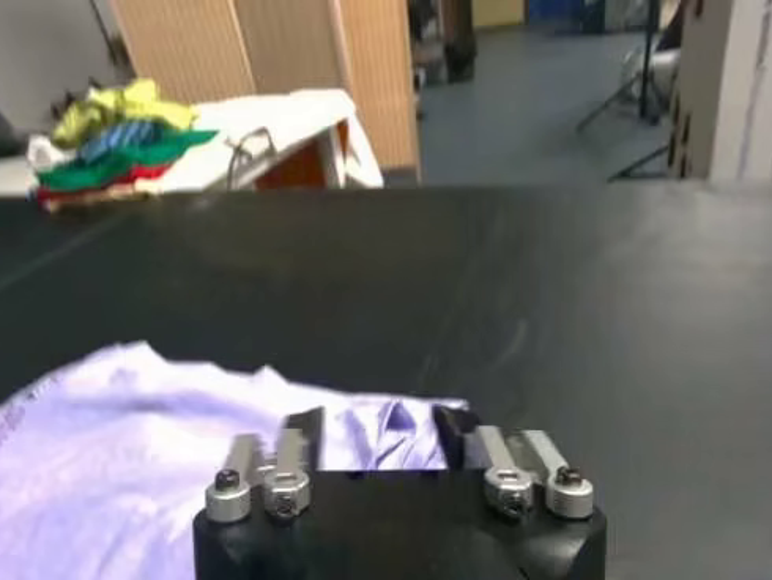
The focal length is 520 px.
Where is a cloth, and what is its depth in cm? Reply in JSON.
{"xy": [112, 106], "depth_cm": 82.7}
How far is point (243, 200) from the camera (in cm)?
66.7
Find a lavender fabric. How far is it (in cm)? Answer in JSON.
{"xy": [123, 479], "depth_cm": 27.3}
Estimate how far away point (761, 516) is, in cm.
21.4
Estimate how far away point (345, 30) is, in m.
2.106
